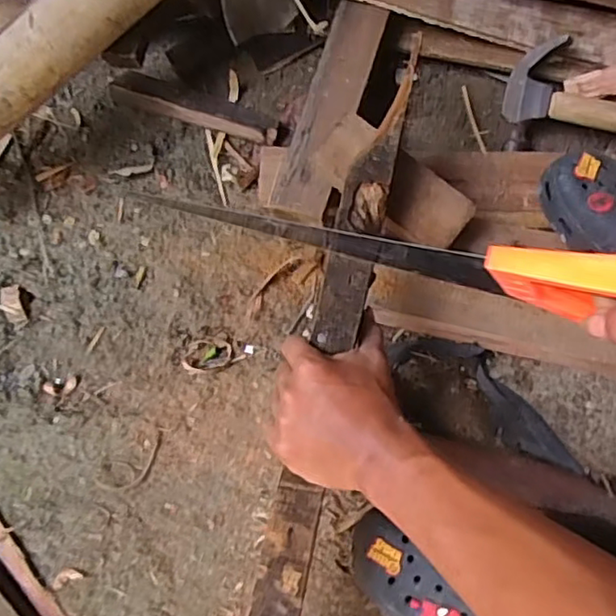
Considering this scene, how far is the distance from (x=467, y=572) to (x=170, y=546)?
37.1 centimetres

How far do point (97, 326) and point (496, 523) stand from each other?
1.565 feet

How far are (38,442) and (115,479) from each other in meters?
0.086

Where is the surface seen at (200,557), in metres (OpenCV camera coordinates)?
(-0.098, 0.233, 0.618)

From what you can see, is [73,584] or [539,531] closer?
[539,531]

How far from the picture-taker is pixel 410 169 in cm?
53.1

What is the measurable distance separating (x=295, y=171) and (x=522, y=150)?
23.5cm

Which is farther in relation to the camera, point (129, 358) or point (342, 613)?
point (129, 358)

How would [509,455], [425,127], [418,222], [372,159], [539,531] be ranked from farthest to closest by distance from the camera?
[425,127], [509,455], [418,222], [372,159], [539,531]

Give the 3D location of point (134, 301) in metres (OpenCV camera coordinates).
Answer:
(-0.179, -0.009, 0.673)

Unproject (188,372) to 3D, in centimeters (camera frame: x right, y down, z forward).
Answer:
(-11.9, 6.3, 65.3)

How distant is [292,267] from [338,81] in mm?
196

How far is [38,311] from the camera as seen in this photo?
0.684 m

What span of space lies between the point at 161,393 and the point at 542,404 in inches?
15.03

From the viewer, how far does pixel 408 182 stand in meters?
0.529

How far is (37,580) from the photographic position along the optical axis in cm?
62.3

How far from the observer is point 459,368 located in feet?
2.058

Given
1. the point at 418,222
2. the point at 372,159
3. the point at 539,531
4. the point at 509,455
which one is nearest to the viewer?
the point at 539,531

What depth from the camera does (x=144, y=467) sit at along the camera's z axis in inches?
24.94

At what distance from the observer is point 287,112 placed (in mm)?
666

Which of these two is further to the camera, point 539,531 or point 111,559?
point 111,559

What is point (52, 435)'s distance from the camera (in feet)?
2.129

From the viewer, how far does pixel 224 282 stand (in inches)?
26.06
